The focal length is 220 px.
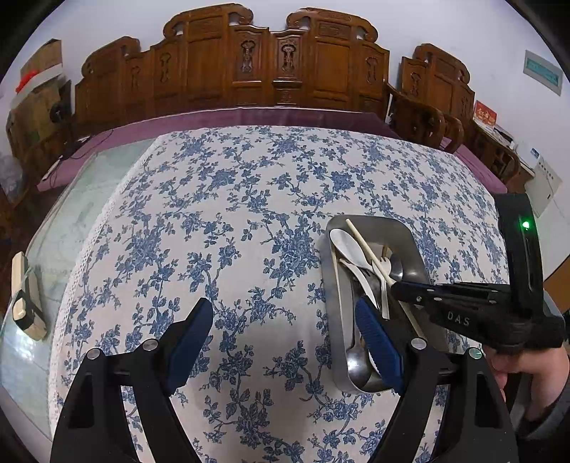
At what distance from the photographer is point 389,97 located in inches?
37.65

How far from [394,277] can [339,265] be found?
0.262 feet

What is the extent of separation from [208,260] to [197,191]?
0.16 metres

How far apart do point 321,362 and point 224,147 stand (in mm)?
481

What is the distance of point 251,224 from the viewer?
32.2cm

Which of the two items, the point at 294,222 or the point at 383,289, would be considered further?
the point at 294,222

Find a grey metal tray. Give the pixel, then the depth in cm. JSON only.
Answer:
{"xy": [413, 246], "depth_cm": 25.5}

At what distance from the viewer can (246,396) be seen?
7.13 inches

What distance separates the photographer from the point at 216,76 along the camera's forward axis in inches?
35.66

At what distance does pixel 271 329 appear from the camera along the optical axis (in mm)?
231

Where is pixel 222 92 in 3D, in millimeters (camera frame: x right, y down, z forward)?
(-341, -828, 969)

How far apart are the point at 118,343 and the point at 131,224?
20.4 cm

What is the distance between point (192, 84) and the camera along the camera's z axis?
36.05 inches

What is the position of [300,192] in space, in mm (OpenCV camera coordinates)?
(28, -89, 381)

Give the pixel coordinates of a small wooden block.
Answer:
(29,293)

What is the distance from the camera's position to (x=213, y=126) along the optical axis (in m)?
0.83

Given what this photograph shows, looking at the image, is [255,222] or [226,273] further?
[255,222]

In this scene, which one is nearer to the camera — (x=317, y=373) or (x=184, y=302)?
(x=317, y=373)

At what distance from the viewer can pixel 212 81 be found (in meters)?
0.92
